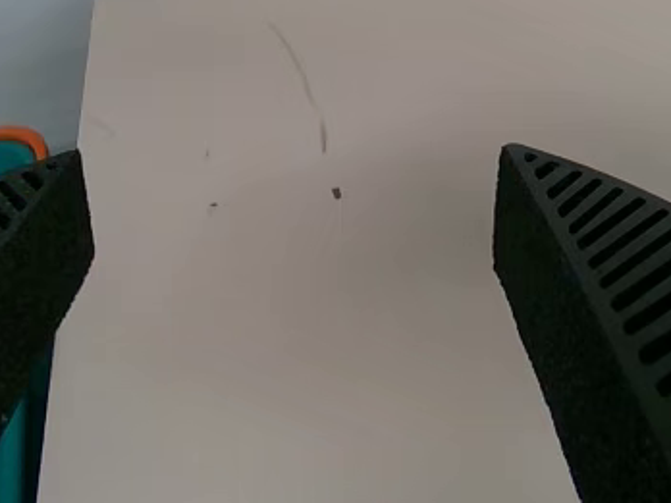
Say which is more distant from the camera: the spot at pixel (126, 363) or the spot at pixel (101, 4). The spot at pixel (101, 4)
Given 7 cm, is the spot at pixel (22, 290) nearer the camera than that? No
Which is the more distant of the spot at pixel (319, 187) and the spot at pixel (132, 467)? The spot at pixel (319, 187)
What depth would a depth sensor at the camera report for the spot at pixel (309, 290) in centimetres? 32.6 cm
